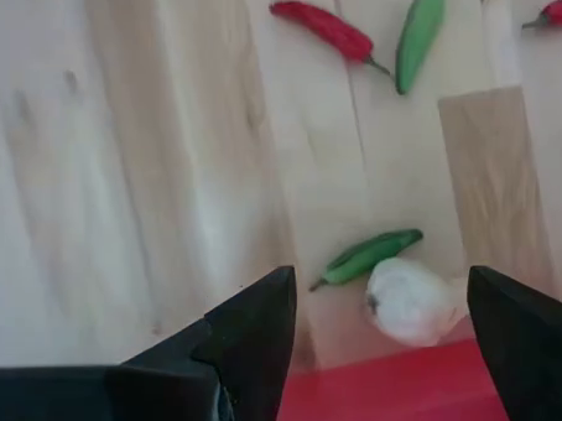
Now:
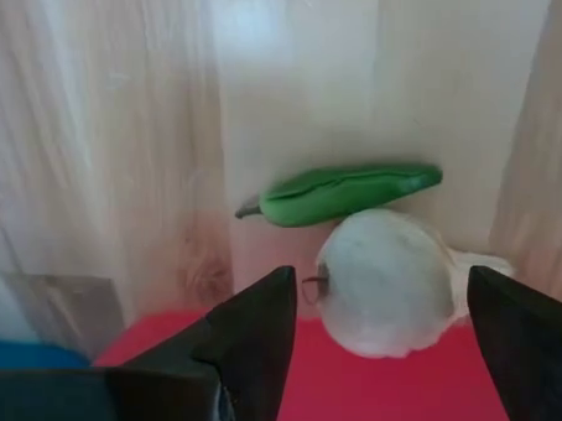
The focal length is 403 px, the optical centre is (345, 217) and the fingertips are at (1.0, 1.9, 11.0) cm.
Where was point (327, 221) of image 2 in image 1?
[365, 272]
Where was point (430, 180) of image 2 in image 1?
[417, 236]
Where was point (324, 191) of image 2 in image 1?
[359, 254]
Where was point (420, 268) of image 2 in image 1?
[426, 292]
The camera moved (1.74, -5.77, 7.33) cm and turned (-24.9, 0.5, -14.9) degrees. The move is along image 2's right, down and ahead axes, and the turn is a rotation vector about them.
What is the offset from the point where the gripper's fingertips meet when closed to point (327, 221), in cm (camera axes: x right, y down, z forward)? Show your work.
Match in image 1: (365, 272)
Lens distortion: small
Without the rotation = (365, 272) rotated by (24.9, -0.5, 14.9) degrees = (370, 98)
Shift in y = 98 - 221 = -123 px
Pixels from centre = 98 - 217 = -119 px
Depth = (focal length · move down - pixels from centre · move ahead) / shift = (403 · (-5.77) - (-119) · 7.33) / (-123) = (-2325.31 - (-872.27)) / (-123) = -1453.04 / (-123) = 11.8 cm
Right of the camera = (x - centre x) · depth / focal length = (327 - 345) · 11.8 / 403 = -0.5 cm
Down from the camera = (y - centre y) · depth / focal length = (221 - 217) · 11.8 / 403 = 0.1 cm
Offset = (right, down, depth) - fingertips = (-0.5, 0.1, 11.8) - (1.0, 1.9, 11.0) = (-1.5, -1.8, 0.8) cm
Between the fingers? maybe
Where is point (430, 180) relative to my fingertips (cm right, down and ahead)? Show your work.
Match in image 1: (417, 236)
Lens distortion: small
Without the rotation = (417, 236) rotated by (24.9, -0.5, 14.9) degrees = (434, 74)
Shift in y = 74 - 180 = -106 px
Pixels from centre = 74 - 217 = -143 px
Depth = (focal length · move down - pixels from centre · move ahead) / shift = (403 · (-5.77) - (-143) · 7.33) / (-106) = (-2325.31 - (-1048.19)) / (-106) = -1277.12 / (-106) = 12.0 cm
Right of the camera = (x - centre x) · depth / focal length = (430 - 345) · 12.0 / 403 = 2.5 cm
Down from the camera = (y - centre y) · depth / focal length = (180 - 217) · 12.0 / 403 = -1.1 cm
Offset = (right, down, depth) - fingertips = (2.5, -1.1, 12.0) - (1.0, 1.9, 11.0) = (1.5, -3.0, 1.0) cm
Between the fingers? no
